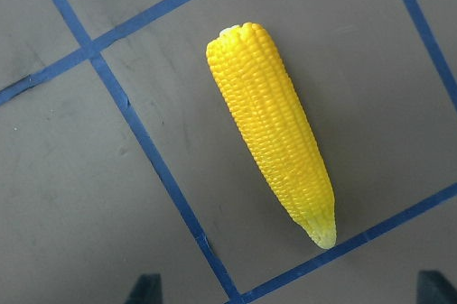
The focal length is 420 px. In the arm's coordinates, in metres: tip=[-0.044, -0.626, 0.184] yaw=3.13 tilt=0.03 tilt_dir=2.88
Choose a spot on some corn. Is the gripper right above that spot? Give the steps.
Corn: pixel (274, 135)
Going straight down, the gripper lands at: (261, 176)
Error right in the image ~ 0.008 m
Error up in the image ~ 0.039 m
Image right, in the arm's axes = (cos(yaw), sin(yaw)) = (cos(3.13), sin(3.13)) = (-1.000, 0.012)
Image up, in the arm's axes = (-sin(yaw), cos(yaw)) = (-0.012, -1.000)
Move = error right * image right + error up * image up = 0.008 * (-1.000, 0.012) + 0.039 * (-0.012, -1.000) = (-0.008, -0.039) m
New position = tip + move = (-0.044, -0.626) + (-0.008, -0.039) = (-0.052, -0.665) m
Distance to move = sqrt((-0.008)**2 + (-0.039)**2) = 0.040 m
Lined up (within 0.02 m)? 0.040 >= 0.02, so no
